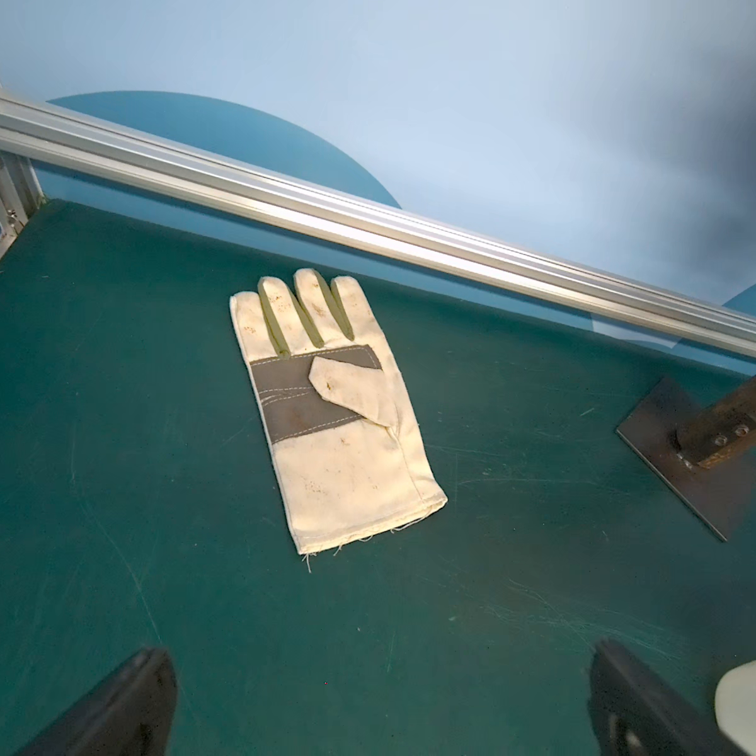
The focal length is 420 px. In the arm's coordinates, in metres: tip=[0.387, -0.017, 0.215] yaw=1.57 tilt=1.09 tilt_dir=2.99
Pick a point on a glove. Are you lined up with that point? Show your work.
Glove: pixel (344, 436)
Going straight down, the gripper lands at: (287, 690)
Gap right in the picture ≈ 0.025 m
Gap up in the picture ≈ 0.163 m
Picture right, in the arm's axes = (cos(yaw), sin(yaw)) = (cos(1.57), sin(1.57)) = (0.001, 1.000)
Picture up, in the arm's axes = (-sin(yaw), cos(yaw)) = (-1.000, 0.001)
Move = gap right × picture right + gap up × picture up = 0.025 × (0.001, 1.000) + 0.163 × (-1.000, 0.001) = (-0.163, 0.025) m
New position = tip + move = (0.387, -0.017) + (-0.163, 0.025) = (0.224, 0.008) m
Length of the move = √((-0.163)² + 0.025²) = 0.165 m
Lined up (within 0.02 m)? 0.165 ≥ 0.02, so no
